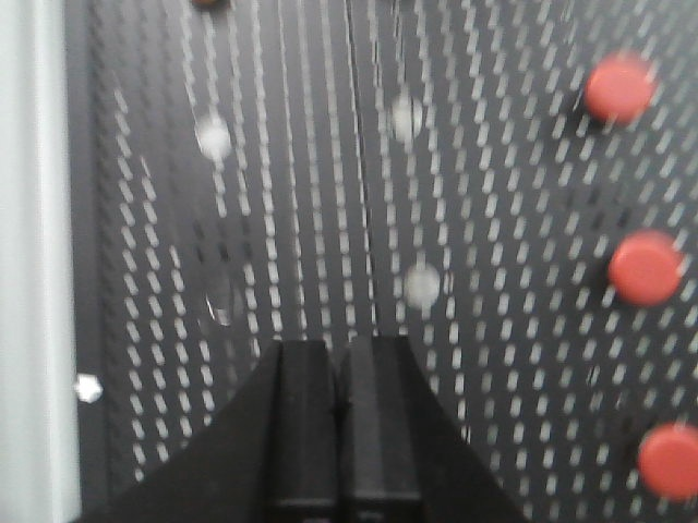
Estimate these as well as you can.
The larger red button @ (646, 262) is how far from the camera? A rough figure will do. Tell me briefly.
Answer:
Looks like 12 inches.
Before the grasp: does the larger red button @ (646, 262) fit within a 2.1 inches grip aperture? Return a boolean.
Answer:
true
